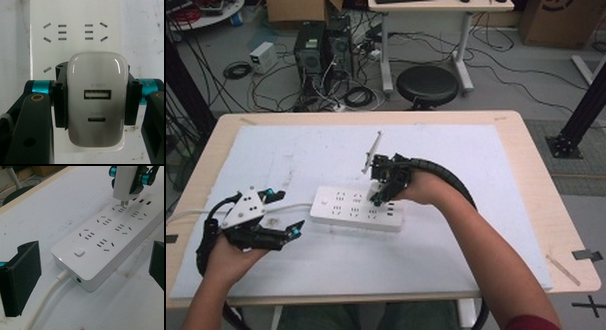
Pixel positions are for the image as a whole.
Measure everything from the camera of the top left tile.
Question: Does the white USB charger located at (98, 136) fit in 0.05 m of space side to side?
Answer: yes

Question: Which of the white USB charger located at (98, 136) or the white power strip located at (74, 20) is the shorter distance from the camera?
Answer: Should be the white USB charger.

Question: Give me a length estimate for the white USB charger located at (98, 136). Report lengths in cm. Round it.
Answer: It comes to about 6 cm.

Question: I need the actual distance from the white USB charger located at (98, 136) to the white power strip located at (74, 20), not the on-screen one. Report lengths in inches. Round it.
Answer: About 4 in, straight-line.

